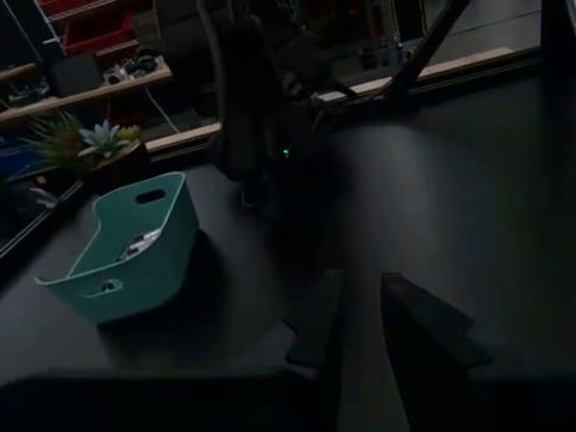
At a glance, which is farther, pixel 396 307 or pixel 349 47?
pixel 349 47

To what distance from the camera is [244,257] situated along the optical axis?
35.5 centimetres

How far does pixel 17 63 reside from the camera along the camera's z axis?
3438 mm

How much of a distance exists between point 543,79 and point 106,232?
55.1 cm

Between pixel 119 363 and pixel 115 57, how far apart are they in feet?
10.012

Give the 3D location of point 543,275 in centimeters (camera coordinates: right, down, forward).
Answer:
(16.1, 3.8, 22.9)

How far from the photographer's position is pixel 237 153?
0.345 meters

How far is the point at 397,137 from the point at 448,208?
0.546 feet

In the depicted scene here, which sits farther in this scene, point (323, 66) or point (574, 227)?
point (323, 66)

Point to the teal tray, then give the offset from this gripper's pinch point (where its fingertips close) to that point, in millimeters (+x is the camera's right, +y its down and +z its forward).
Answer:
(167, 259), offset (-122, 17, 231)

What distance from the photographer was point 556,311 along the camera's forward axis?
0.206 meters

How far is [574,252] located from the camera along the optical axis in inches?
9.27

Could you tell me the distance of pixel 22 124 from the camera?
2.819m

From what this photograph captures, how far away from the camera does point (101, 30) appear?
3.168 m

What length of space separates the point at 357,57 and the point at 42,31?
2.501m

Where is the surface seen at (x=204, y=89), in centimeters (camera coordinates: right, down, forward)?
(-7.0, -10.8, 34.1)

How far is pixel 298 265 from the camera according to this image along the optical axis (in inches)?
12.57

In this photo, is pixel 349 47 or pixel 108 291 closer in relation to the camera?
pixel 108 291
